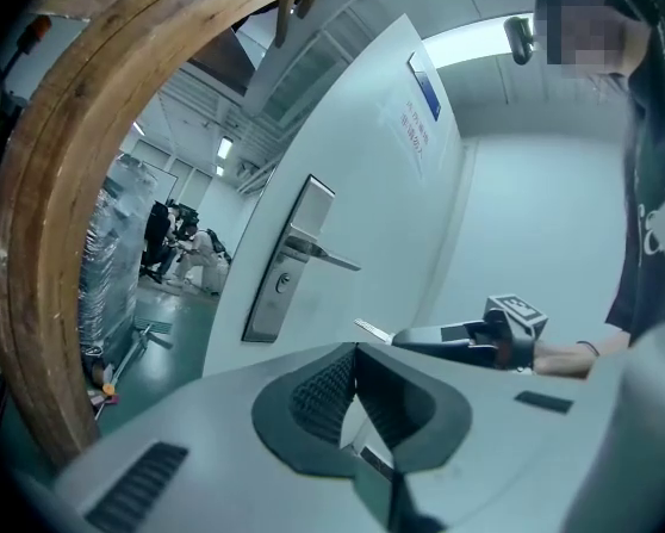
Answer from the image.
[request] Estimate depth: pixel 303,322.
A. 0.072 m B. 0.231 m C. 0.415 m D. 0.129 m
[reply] C. 0.415 m
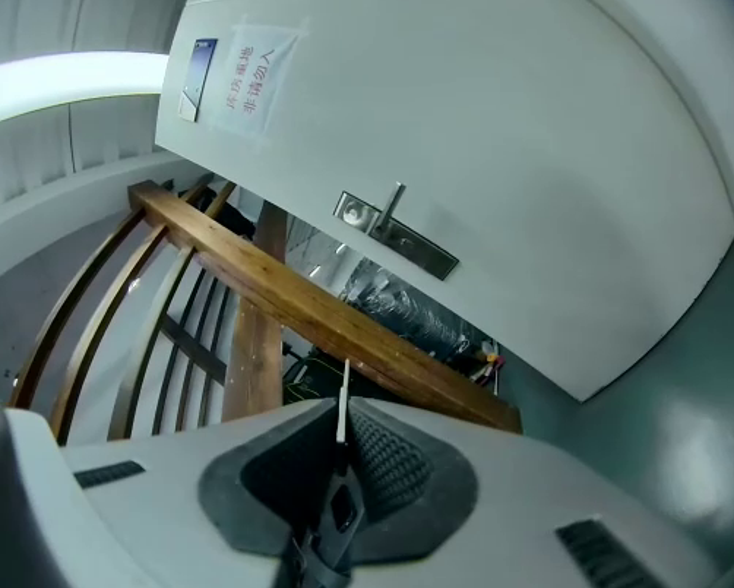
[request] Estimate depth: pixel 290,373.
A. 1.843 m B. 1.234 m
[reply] B. 1.234 m
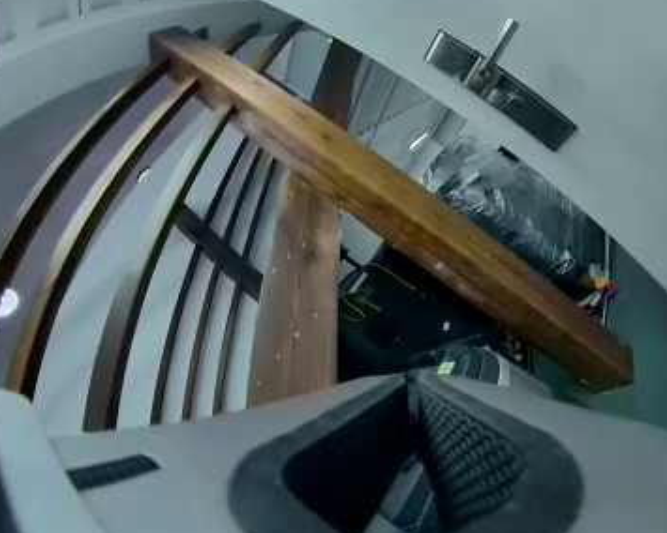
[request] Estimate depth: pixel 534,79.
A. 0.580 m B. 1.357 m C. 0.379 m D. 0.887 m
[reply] C. 0.379 m
